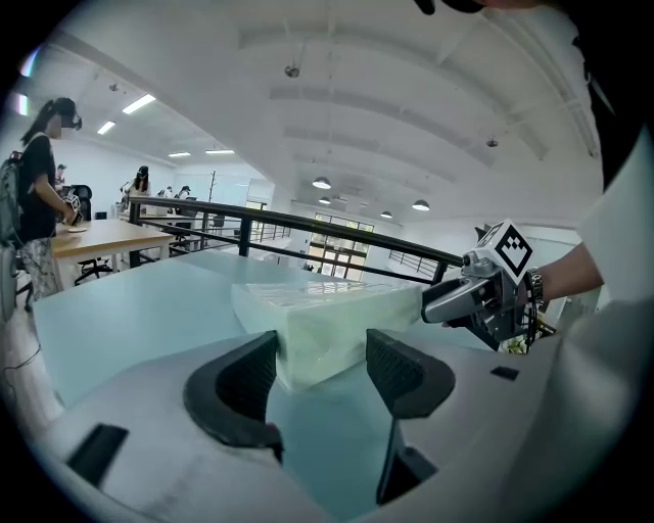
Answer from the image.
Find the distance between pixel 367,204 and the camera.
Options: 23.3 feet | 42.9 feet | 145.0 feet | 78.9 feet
23.3 feet
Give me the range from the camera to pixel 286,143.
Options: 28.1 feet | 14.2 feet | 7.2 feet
14.2 feet
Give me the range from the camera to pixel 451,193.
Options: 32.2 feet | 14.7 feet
14.7 feet
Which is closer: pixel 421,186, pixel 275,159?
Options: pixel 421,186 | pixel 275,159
pixel 275,159
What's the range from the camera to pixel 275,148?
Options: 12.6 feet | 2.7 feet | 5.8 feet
12.6 feet
